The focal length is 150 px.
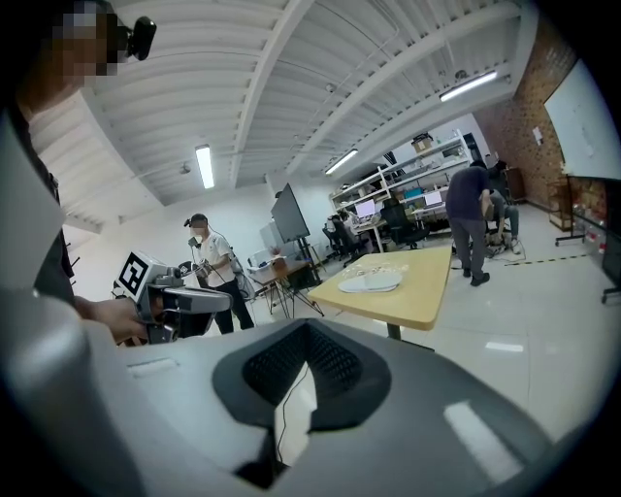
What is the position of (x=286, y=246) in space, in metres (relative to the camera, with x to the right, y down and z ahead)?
(-0.473, 0.008, 3.009)

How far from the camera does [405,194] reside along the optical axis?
298.8 centimetres

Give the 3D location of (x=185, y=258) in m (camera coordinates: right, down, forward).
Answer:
(-2.582, 0.273, 2.517)

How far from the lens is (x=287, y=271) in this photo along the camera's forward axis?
1.570 metres

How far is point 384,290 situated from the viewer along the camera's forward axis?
0.528 meters

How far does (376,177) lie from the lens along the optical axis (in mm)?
3411

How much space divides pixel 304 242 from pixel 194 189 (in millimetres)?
2868

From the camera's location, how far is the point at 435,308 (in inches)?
12.89

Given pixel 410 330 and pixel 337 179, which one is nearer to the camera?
pixel 410 330

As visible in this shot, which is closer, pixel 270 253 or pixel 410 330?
pixel 410 330

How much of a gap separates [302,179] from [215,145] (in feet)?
8.972

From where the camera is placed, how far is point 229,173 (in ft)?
9.497

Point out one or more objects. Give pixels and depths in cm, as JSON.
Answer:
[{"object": "slippers", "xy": [371, 283], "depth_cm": 59.5}]

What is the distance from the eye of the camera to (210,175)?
2.004 metres

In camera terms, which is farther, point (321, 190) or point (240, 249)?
point (321, 190)

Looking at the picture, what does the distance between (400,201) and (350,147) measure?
2064 millimetres

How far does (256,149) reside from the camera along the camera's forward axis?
2504 millimetres

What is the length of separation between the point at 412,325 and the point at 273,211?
268.5 centimetres
